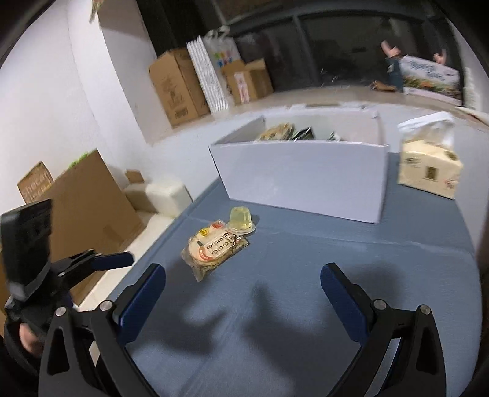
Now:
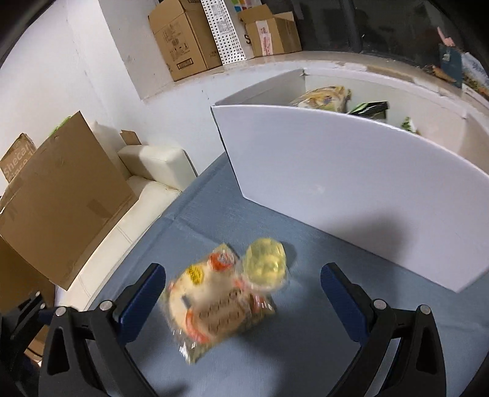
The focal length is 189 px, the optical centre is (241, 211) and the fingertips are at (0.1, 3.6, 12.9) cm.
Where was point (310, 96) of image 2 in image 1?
[263, 134]
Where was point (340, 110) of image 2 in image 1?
[285, 138]
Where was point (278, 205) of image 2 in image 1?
[250, 198]
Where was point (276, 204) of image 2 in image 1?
[248, 197]
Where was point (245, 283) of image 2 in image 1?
[231, 230]
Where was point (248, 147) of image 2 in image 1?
[233, 169]
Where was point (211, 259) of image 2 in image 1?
[212, 224]
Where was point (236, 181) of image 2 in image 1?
[225, 191]
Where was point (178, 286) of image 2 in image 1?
[193, 239]
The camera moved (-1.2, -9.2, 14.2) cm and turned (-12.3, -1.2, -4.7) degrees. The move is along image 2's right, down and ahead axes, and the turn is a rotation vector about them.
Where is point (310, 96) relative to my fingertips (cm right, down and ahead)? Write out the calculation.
Match in image 1: (263, 134)
Lens distortion: too large to triangulate
Estimated depth ≈ 17.8 cm
Right of the camera ≈ 8.1 cm
Down from the camera ≈ -13.4 cm
Offset = (right, down, depth) − fingertips = (8.1, -13.4, 17.8) − (0.1, 3.6, 12.9) = (8.0, -17.0, 4.9) cm
Between the fingers? no
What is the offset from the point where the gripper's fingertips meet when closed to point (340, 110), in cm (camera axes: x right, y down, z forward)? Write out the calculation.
Match in image 1: (285, 138)
Lens distortion: too large to triangulate
Estimated depth ≈ 18.1 cm
Right of the camera ≈ 12.1 cm
Down from the camera ≈ -12.3 cm
Offset = (right, down, depth) − fingertips = (12.1, -12.3, 18.1) − (0.1, 3.6, 12.9) = (12.0, -15.9, 5.2) cm
Between the fingers? no
